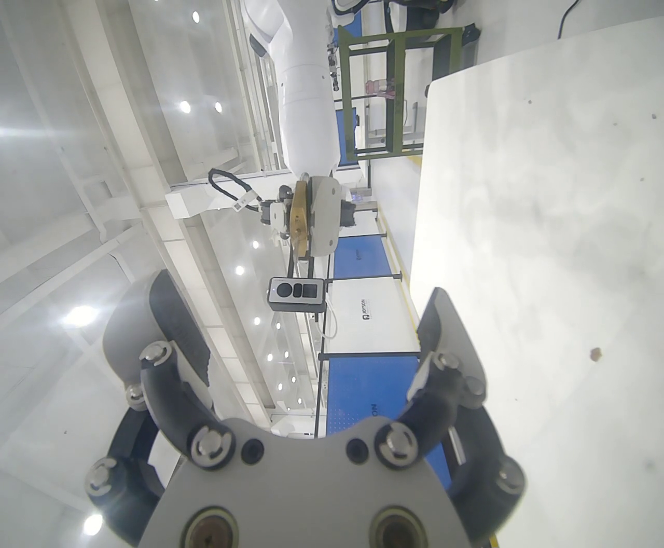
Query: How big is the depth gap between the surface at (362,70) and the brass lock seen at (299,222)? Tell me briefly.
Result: Around 10.8 feet deeper.
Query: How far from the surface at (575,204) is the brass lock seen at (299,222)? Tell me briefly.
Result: About 0.8 feet, straight-line.
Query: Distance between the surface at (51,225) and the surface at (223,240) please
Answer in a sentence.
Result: That's roughly 7.9 feet.
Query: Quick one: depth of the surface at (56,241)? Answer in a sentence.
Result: Its depth is about 7.9 feet.
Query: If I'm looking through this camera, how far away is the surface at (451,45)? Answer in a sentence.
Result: The camera is 4.3 feet from the surface at (451,45).
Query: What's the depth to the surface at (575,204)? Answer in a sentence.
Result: It's roughly 0.7 feet from the lens.
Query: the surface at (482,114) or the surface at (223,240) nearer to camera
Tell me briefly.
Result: The surface at (482,114), it seems.
